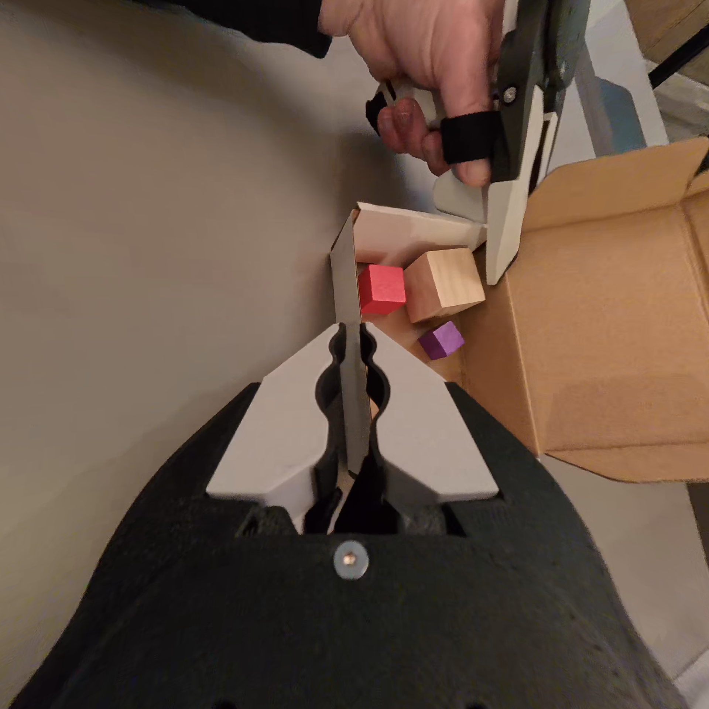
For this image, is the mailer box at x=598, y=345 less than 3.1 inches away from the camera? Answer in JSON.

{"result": false}

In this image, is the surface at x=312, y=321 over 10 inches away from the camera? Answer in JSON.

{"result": false}

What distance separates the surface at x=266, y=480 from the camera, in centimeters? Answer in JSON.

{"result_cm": 6.6}

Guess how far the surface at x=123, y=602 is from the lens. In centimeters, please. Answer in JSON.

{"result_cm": 4.7}

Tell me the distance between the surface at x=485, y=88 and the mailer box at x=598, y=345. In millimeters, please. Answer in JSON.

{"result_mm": 162}

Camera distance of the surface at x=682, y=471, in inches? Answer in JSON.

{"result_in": 6.0}

